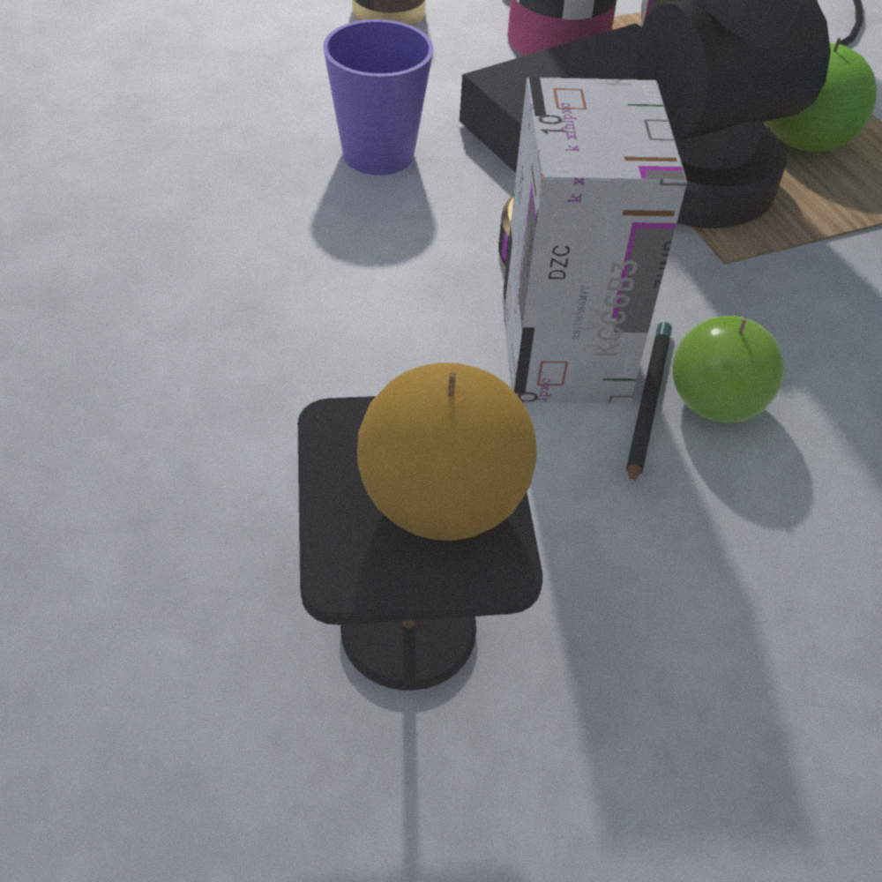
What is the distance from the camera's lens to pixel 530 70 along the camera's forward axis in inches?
31.59

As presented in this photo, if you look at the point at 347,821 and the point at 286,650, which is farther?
the point at 286,650

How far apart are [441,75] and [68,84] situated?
11.66 inches

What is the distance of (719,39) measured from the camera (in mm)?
662

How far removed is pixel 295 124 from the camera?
2.688ft

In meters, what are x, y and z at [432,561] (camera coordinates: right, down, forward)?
(-0.003, 0.048, 0.425)

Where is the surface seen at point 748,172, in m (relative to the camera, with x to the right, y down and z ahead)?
(0.212, -0.185, 0.738)

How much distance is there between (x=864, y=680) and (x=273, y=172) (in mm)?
520

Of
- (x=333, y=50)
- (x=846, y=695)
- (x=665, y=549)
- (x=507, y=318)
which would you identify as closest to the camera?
(x=846, y=695)

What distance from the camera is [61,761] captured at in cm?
48.0

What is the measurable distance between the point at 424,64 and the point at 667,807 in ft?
1.629

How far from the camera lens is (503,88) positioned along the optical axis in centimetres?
78.4

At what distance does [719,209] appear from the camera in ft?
2.410

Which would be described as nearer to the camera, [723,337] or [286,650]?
[286,650]

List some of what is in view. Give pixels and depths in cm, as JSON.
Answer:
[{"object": "box", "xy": [587, 236], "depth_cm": 54.5}]

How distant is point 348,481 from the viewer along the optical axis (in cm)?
45.0

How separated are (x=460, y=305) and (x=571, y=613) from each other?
0.236 meters

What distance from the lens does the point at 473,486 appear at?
39.0 cm
